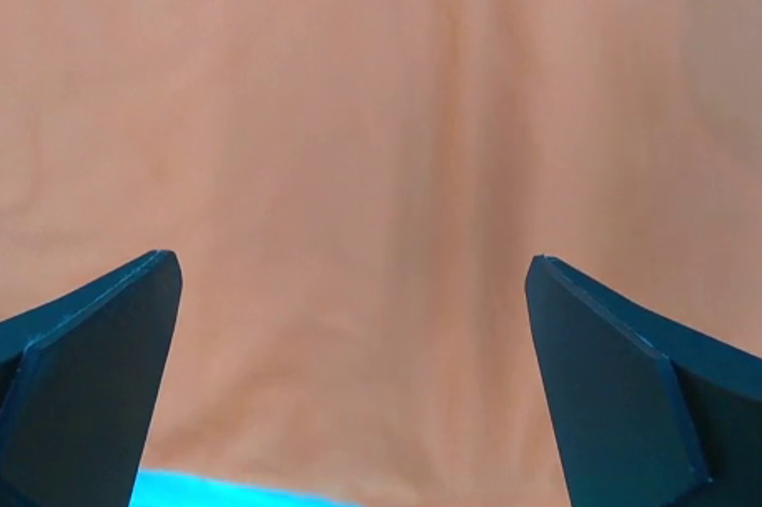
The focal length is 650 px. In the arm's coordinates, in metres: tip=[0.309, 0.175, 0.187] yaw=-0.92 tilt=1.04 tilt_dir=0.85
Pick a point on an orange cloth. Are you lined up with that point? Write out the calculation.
Orange cloth: at (363, 54)
Spot straight below the gripper: (470, 279)
Gap right in the picture ≈ -0.051 m
Gap up in the picture ≈ 0.112 m
Picture right, in the arm's axes = (cos(yaw), sin(yaw)) = (cos(-0.92), sin(-0.92)) = (0.606, -0.796)
Picture up, in the arm's axes = (-sin(yaw), cos(yaw)) = (0.796, 0.606)
Move = gap right · picture right + gap up · picture up = -0.051 · (0.606, -0.796) + 0.112 · (0.796, 0.606) = (0.058, 0.108) m
New position = tip + move = (0.309, 0.175) + (0.058, 0.108) = (0.367, 0.283) m
Length of the move = √(0.058² + 0.108²) = 0.123 m
Lined up (within 0.02 m)? 0.123 ≥ 0.02, so no
